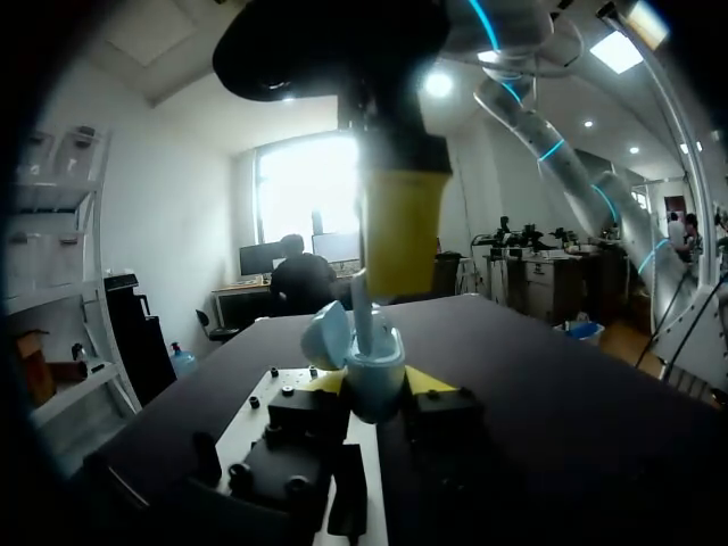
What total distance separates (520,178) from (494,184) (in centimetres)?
36.2

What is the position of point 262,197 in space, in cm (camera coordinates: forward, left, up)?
(271.0, 144.0, 104.1)

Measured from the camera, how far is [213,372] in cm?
32.5

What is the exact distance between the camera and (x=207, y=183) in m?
2.022

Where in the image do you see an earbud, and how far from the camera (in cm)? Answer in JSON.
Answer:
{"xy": [362, 311], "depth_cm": 8.6}

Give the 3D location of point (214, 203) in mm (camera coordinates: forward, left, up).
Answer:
(2184, 1820, 858)

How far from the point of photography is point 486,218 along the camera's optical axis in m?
2.651

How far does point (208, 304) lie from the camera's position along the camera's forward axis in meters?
2.006

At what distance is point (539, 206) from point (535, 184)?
0.271 meters

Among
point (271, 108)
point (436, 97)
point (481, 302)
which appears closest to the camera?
point (481, 302)

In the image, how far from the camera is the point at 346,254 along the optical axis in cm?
248.9

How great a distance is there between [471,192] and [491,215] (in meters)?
0.394

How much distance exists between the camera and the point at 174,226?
5.110 feet

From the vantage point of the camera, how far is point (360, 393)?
9.1cm

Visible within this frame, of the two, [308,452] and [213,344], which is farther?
[213,344]

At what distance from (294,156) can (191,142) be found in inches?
52.59

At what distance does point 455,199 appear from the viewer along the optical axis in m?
2.778

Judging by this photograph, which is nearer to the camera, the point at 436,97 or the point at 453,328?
the point at 453,328
